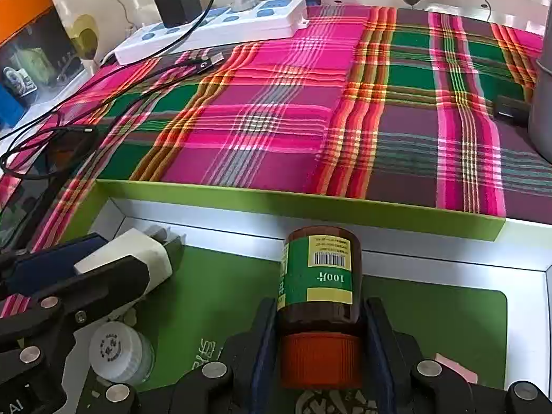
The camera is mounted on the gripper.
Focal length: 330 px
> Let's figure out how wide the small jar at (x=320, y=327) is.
2.7 centimeters.
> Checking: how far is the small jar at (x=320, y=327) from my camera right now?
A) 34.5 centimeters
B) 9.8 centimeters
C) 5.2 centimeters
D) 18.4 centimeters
B
